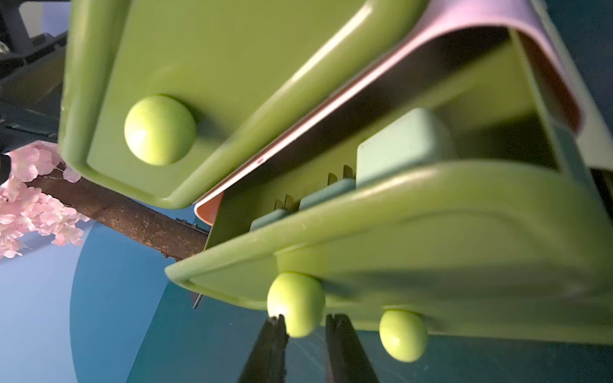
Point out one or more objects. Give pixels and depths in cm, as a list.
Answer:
- bottom knob [403,335]: 14.5 cm
- top drawer [238,55]: 8.0 cm

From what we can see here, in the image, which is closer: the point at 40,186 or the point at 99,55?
the point at 99,55

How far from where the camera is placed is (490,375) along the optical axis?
158 millimetres

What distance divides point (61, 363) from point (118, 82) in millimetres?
782

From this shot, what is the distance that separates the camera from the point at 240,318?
37.3 cm

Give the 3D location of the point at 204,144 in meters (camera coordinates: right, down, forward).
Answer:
(-0.042, -0.018, 0.119)

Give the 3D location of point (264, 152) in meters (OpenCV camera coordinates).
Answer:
(-0.018, -0.015, 0.121)

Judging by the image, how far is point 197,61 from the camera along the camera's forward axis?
8.3 cm

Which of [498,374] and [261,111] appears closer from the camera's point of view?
[261,111]

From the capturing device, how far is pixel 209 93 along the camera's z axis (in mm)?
94

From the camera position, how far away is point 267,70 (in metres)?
0.08

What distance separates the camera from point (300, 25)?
70 millimetres

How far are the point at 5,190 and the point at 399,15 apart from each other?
1.716 ft

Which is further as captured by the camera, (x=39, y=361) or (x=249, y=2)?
(x=39, y=361)

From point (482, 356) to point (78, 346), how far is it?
78.9cm

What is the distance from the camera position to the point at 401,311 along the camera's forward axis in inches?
5.82

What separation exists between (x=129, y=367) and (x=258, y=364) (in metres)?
0.78

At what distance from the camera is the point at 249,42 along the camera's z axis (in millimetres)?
76
